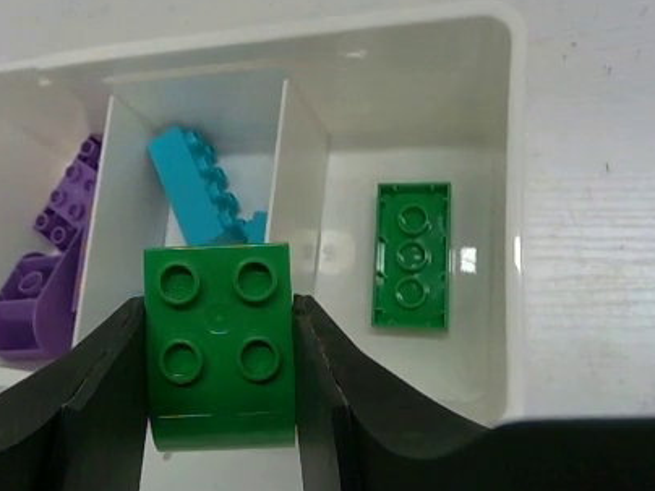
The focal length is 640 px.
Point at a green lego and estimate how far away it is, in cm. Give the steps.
Position in the image: (219, 316)
Endpoints: (216, 246), (223, 448)
Apparent size = sqrt((223 - 216)**2 + (448 - 246)**2) = 202 px
Physical size ~ 4.2 cm
Depth = focal length * physical size / apparent size = 640 * 4.2 / 202 = 13.3 cm
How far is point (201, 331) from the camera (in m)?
0.133
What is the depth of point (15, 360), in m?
0.308
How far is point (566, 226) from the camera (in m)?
0.265
